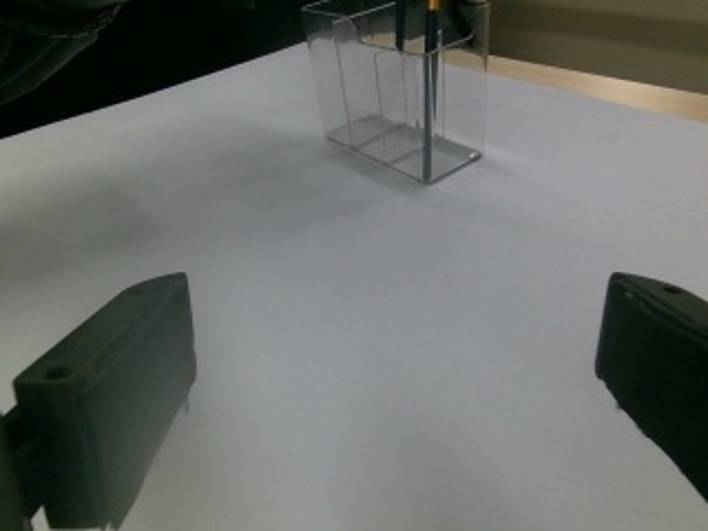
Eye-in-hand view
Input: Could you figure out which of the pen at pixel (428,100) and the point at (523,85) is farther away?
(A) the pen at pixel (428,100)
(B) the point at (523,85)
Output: B
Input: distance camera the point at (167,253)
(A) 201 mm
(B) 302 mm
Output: B
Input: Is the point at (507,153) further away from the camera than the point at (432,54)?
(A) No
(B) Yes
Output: B
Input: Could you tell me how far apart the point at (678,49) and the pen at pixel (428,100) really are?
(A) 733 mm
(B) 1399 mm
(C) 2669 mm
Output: B
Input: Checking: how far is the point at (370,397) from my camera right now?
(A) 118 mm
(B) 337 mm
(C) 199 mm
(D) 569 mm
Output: C
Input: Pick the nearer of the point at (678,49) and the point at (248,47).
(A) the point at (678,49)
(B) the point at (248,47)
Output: B
